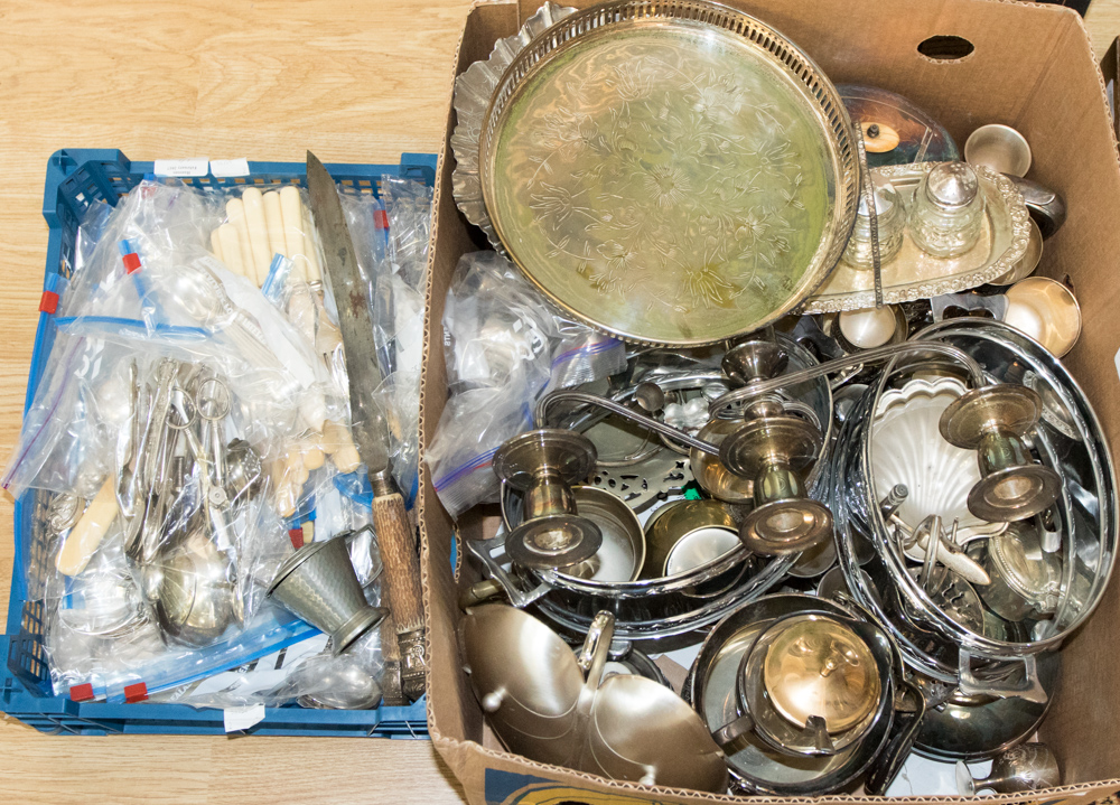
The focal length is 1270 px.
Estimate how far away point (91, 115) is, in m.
1.119
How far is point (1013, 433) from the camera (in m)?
0.768
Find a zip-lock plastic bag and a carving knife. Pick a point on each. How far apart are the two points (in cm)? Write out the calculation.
Zip-lock plastic bag: pixel (502, 371), depth ≈ 86.8 cm
Carving knife: pixel (370, 424), depth ≈ 87.5 cm
Difference in the image plane ≈ 9.8 cm
Depth difference = 87.5 - 86.8 = 0.7 cm
Straight-line distance = √(difference in the image plane² + depth difference²) = √(9.8² + 0.7²) = 9.8 cm
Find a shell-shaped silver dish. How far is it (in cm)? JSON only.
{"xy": [925, 456], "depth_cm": 87.7}
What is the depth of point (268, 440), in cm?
91.6
